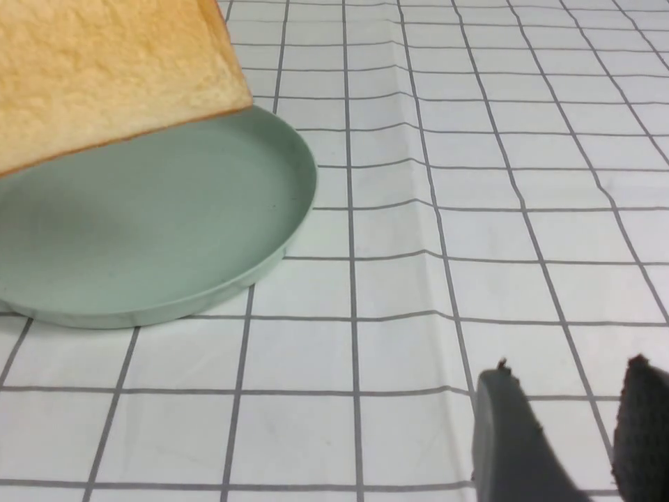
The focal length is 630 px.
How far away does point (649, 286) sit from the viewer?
0.968ft

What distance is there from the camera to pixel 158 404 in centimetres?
24.4

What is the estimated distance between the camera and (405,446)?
0.232m

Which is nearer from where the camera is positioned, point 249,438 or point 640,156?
point 249,438

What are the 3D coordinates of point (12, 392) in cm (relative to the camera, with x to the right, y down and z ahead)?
(-12.7, 5.6, 24.8)

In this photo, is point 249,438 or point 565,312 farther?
point 565,312

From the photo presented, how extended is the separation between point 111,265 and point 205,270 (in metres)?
0.045

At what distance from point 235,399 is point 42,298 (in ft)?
0.340

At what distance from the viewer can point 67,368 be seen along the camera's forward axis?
25.6 cm

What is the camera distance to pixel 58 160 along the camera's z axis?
1.170 feet

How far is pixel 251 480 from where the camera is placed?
0.221 m

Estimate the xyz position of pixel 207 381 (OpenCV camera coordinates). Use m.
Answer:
(-0.051, 0.053, 0.253)

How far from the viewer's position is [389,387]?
0.824 ft

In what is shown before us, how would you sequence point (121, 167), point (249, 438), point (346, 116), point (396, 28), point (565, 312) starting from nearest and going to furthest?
point (249, 438) → point (565, 312) → point (121, 167) → point (346, 116) → point (396, 28)

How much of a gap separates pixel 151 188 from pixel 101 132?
13.2 centimetres

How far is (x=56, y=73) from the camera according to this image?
0.679ft

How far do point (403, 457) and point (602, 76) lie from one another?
13.25 inches

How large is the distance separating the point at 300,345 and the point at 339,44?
0.292 m

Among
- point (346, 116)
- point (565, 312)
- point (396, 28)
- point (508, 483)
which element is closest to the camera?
point (508, 483)

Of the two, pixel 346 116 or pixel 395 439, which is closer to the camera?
pixel 395 439

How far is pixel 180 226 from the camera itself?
0.318 m

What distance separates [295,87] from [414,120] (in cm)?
8.8

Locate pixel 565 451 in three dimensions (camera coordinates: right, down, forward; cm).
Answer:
(8.4, 7.3, 23.2)
